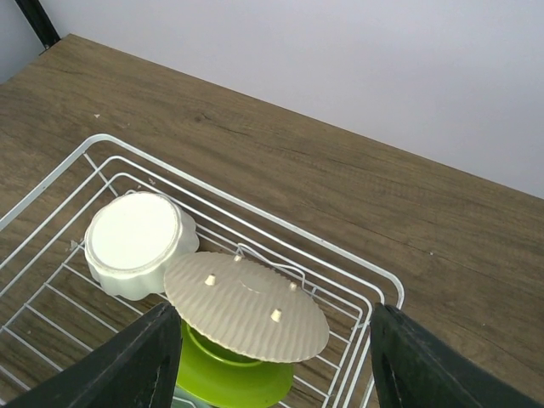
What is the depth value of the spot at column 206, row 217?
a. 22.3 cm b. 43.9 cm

b. 43.9 cm

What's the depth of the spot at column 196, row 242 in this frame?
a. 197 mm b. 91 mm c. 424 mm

c. 424 mm

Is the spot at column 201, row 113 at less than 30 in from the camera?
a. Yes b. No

a. Yes

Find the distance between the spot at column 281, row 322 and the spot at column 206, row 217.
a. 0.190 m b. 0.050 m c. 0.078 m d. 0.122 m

a. 0.190 m

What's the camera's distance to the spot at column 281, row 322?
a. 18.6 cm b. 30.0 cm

b. 30.0 cm

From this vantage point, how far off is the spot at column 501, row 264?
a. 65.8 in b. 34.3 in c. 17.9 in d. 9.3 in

c. 17.9 in

